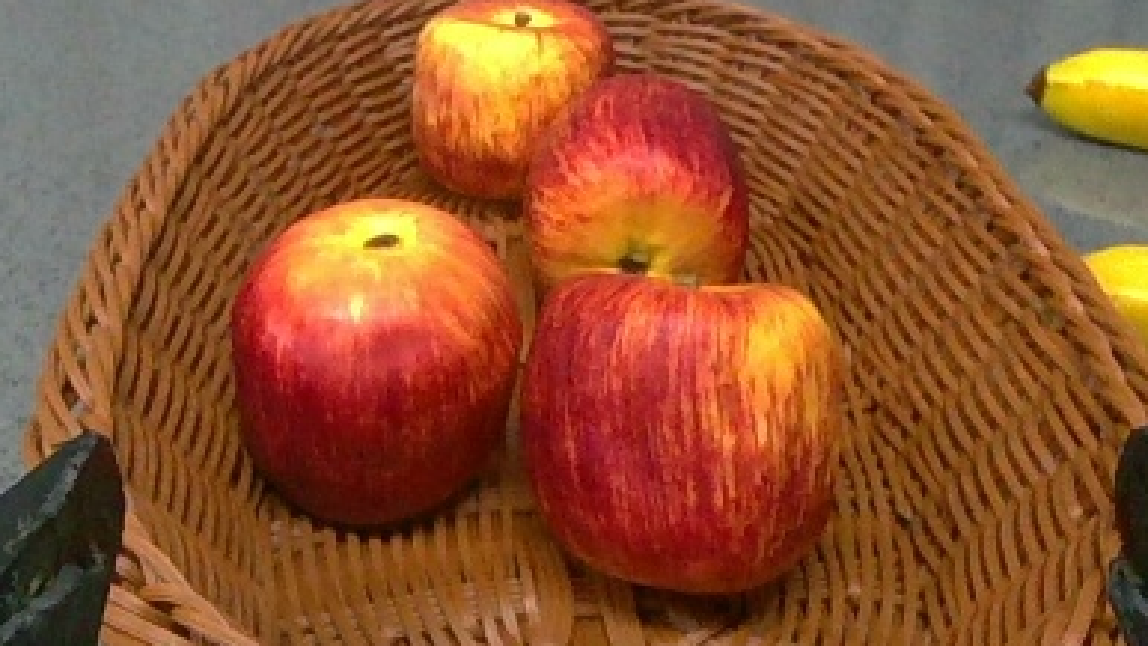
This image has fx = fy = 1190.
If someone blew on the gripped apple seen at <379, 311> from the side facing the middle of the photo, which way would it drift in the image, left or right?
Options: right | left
left
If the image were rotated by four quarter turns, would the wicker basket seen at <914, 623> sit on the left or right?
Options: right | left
right
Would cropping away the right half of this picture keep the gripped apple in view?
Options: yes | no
yes
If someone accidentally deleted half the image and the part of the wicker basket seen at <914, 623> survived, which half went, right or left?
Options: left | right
left
